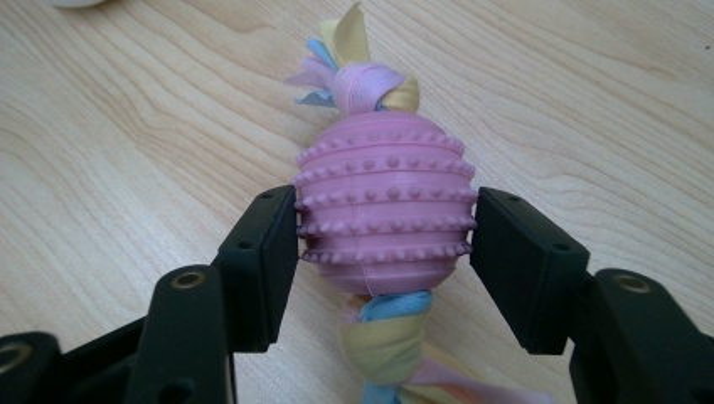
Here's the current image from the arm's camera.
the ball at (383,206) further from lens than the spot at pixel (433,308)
nope

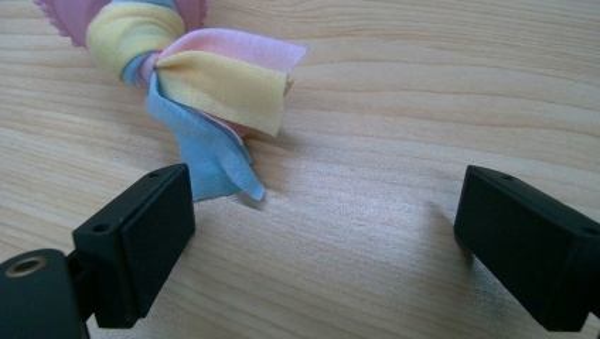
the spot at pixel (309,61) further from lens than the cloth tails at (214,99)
yep

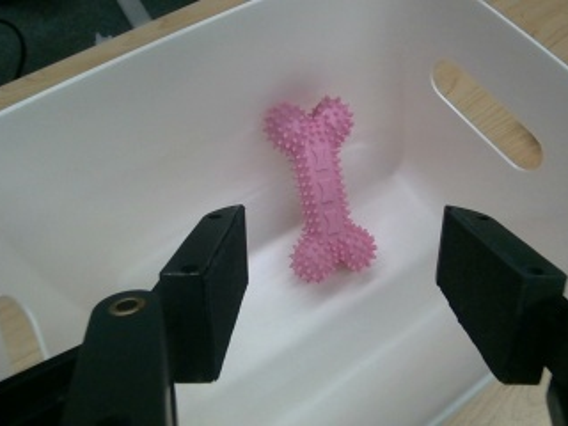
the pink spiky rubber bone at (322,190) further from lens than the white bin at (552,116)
yep

